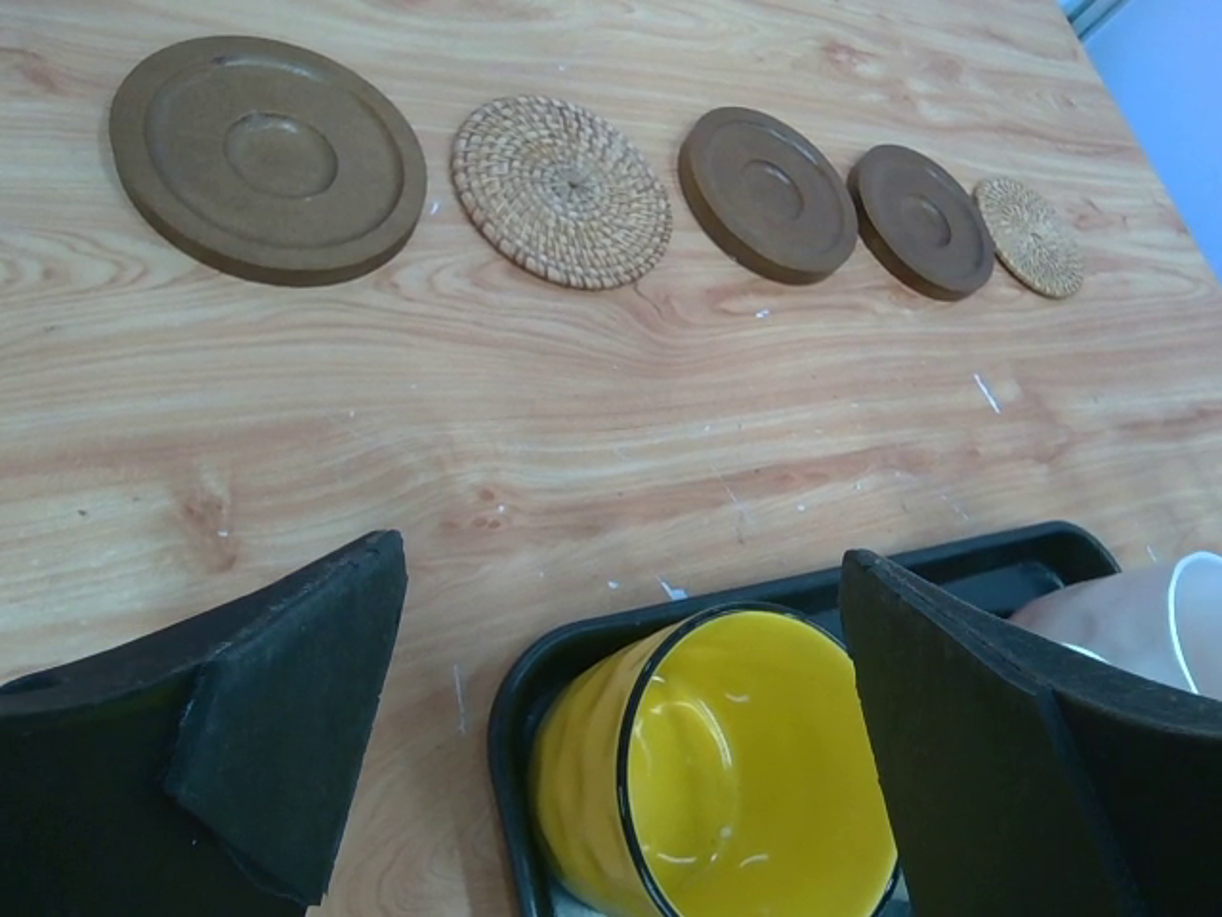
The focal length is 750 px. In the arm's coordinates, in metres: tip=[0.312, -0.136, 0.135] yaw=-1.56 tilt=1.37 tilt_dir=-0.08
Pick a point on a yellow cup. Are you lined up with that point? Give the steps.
Yellow cup: pixel (707, 778)
Spot straight below the gripper: (472, 672)
Error right in the image ≈ 0.086 m
Error up in the image ≈ -0.030 m
Image right, in the arm's axes = (cos(yaw), sin(yaw)) = (cos(-1.56), sin(-1.56)) = (0.011, -1.000)
Image up, in the arm's axes = (-sin(yaw), cos(yaw)) = (1.000, 0.011)
Move = error right × image right + error up × image up = 0.086 × (0.011, -1.000) + (-0.030) × (1.000, 0.011) = (-0.029, -0.086) m
Target = tip + move = (0.312, -0.136) + (-0.029, -0.086) = (0.283, -0.222) m
Distance to move = √((-0.029)² + (-0.086)²) = 0.091 m
Lined up (within 0.02 m)? 0.091 ≥ 0.02, so no
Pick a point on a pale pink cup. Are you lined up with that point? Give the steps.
Pale pink cup: pixel (1148, 621)
Spot straight below the gripper: (472, 672)
Error right in the image ≈ 0.239 m
Error up in the image ≈ 0.027 m
Image right, in the arm's axes = (cos(yaw), sin(yaw)) = (cos(-1.56), sin(-1.56)) = (0.011, -1.000)
Image up, in the arm's axes = (-sin(yaw), cos(yaw)) = (1.000, 0.011)
Move = error right × image right + error up × image up = 0.239 × (0.011, -1.000) + 0.027 × (1.000, 0.011) = (0.030, -0.239) m
Target = tip + move = (0.312, -0.136) + (0.030, -0.239) = (0.342, -0.375) m
Distance to move = √(0.030² + (-0.239)²) = 0.241 m
Lined up (within 0.02 m)? 0.241 ≥ 0.02, so no
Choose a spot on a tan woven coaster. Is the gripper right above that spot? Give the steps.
Tan woven coaster: pixel (558, 190)
Spot straight below the gripper: (472, 672)
Error right in the image ≈ 0.012 m
Error up in the image ≈ 0.216 m
Image right, in the arm's axes = (cos(yaw), sin(yaw)) = (cos(-1.56), sin(-1.56)) = (0.011, -1.000)
Image up, in the arm's axes = (-sin(yaw), cos(yaw)) = (1.000, 0.011)
Move = error right × image right + error up × image up = 0.012 × (0.011, -1.000) + 0.216 × (1.000, 0.011) = (0.216, -0.010) m
Target = tip + move = (0.312, -0.136) + (0.216, -0.010) = (0.528, -0.146) m
Distance to move = √(0.216² + (-0.010)²) = 0.216 m
Lined up (within 0.02 m)? 0.216 ≥ 0.02, so no
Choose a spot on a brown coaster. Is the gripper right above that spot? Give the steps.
Brown coaster: pixel (260, 153)
Spot straight below the gripper: (472, 672)
Error right in the image ≈ -0.107 m
Error up in the image ≈ 0.179 m
Image right, in the arm's axes = (cos(yaw), sin(yaw)) = (cos(-1.56), sin(-1.56)) = (0.011, -1.000)
Image up, in the arm's axes = (-sin(yaw), cos(yaw)) = (1.000, 0.011)
Move = error right × image right + error up × image up = -0.107 × (0.011, -1.000) + 0.179 × (1.000, 0.011) = (0.178, 0.109) m
Target = tip + move = (0.312, -0.136) + (0.178, 0.109) = (0.490, -0.027) m
Distance to move = √(0.178² + 0.109²) = 0.209 m
Lined up (within 0.02 m)? 0.209 ≥ 0.02, so no
